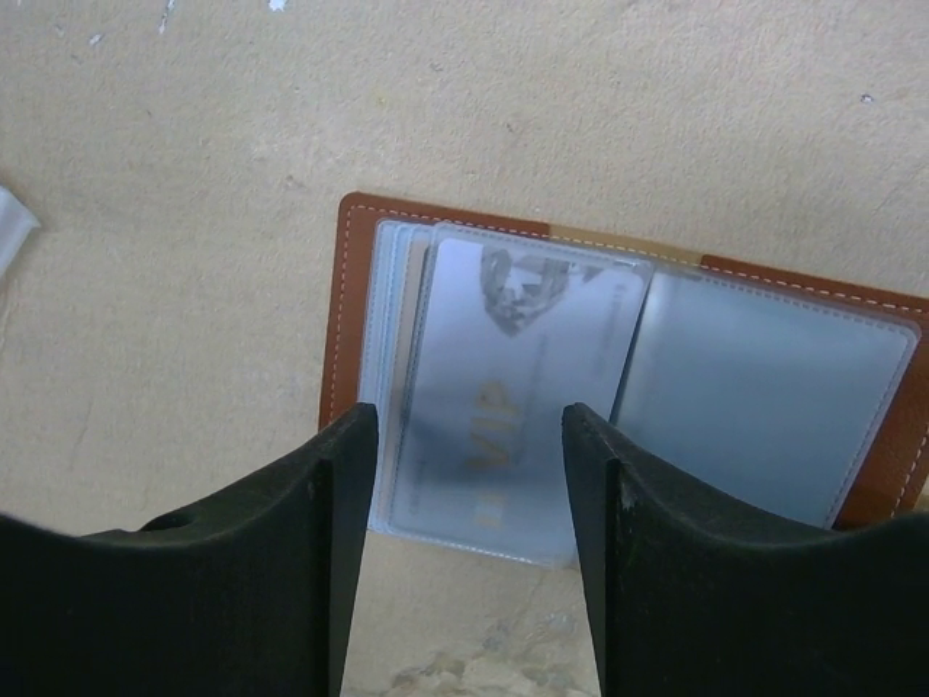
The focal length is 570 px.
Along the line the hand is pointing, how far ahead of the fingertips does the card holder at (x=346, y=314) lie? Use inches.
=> 1.3
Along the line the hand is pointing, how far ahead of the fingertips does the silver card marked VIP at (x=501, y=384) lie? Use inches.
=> 0.5
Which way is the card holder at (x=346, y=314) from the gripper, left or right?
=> left
